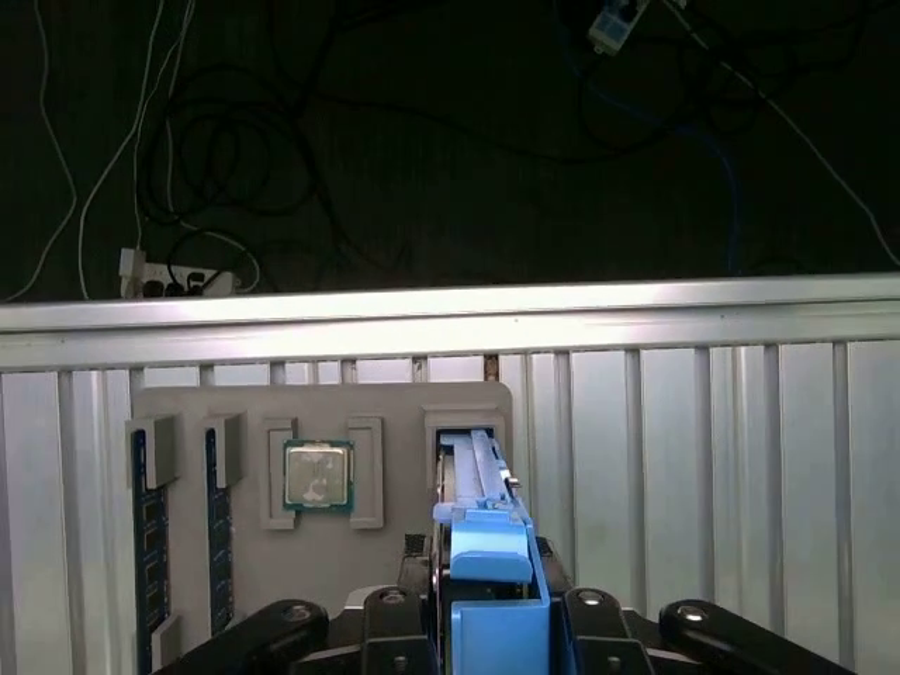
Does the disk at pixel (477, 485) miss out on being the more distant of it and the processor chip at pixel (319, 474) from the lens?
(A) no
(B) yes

(B)

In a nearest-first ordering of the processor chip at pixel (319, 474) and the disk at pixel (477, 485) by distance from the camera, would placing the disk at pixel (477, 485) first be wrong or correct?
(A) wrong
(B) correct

(B)

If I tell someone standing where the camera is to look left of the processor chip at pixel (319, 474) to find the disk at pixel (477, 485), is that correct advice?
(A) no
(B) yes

(A)

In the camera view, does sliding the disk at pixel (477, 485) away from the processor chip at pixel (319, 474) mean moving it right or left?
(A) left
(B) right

(B)

